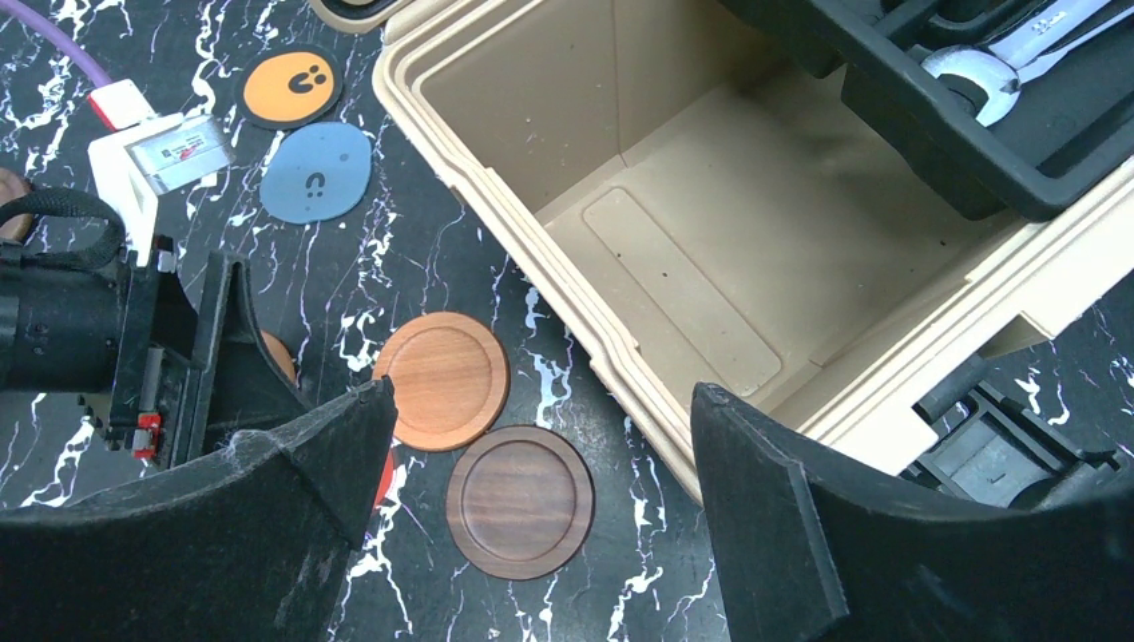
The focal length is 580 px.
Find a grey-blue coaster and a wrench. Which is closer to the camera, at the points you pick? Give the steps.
Grey-blue coaster: at (316, 171), depth ≈ 43.2 cm
Wrench: at (1016, 48), depth ≈ 25.8 cm
Depths: 25.8 < 43.2
Closer to the camera: wrench
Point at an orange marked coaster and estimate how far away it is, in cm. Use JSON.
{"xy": [292, 87], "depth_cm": 45.6}
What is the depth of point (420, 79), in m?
0.245
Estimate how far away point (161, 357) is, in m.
0.258
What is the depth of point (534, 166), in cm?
34.7
